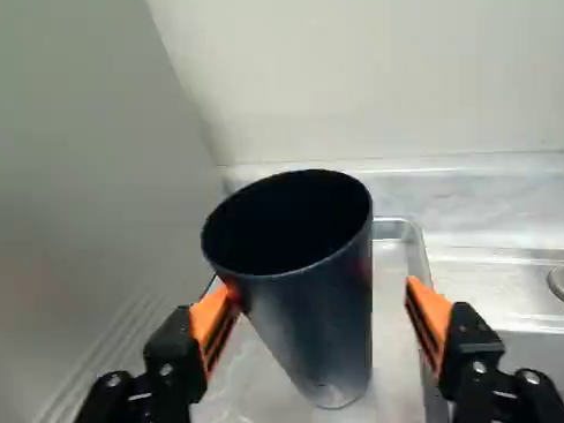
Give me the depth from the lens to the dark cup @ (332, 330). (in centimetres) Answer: Close to 13.3 centimetres.
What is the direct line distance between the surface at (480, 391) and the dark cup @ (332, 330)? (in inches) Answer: Around 2.6 inches, point to point.
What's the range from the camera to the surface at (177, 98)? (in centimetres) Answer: 27.7 centimetres, roughly.
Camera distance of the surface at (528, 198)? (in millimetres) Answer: Approximately 267 millimetres.
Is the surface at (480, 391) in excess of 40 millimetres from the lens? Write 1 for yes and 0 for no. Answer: 1
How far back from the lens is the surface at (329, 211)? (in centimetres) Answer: 17.2 centimetres.
